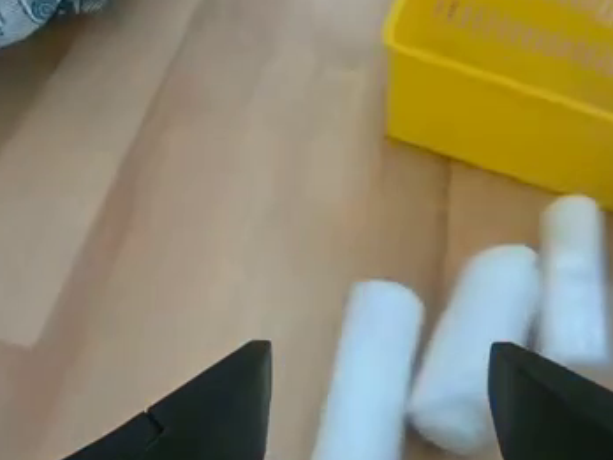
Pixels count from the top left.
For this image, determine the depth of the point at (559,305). 8.1 inches
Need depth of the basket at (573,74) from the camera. 11.7 inches
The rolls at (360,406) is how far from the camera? 6.9 inches
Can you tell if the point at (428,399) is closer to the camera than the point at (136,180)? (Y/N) Y
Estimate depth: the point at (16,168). 9.2 inches
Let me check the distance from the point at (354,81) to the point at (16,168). 6.1 inches
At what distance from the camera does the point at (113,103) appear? 10.2 inches
